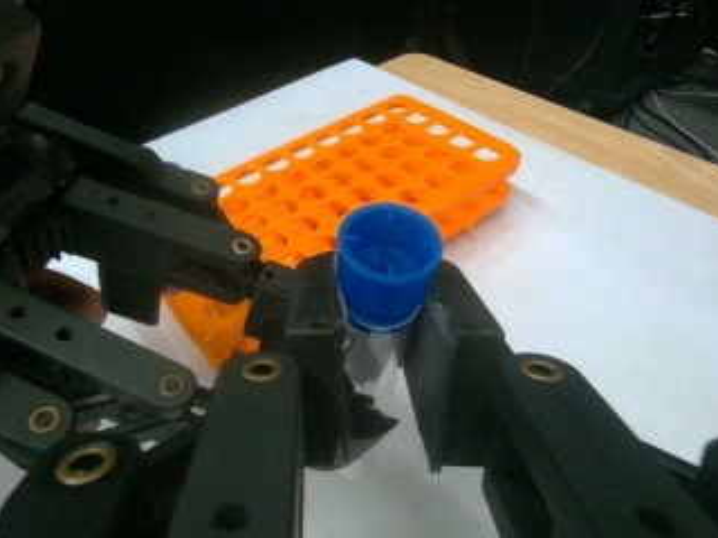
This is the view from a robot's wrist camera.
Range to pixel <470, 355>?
About 7.5 centimetres from the camera.
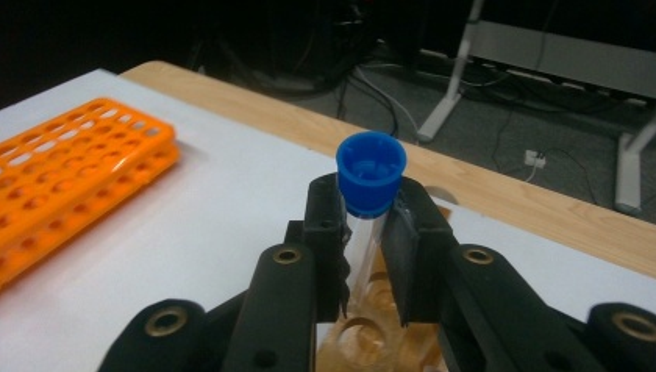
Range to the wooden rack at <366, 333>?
About 22.3 centimetres from the camera.
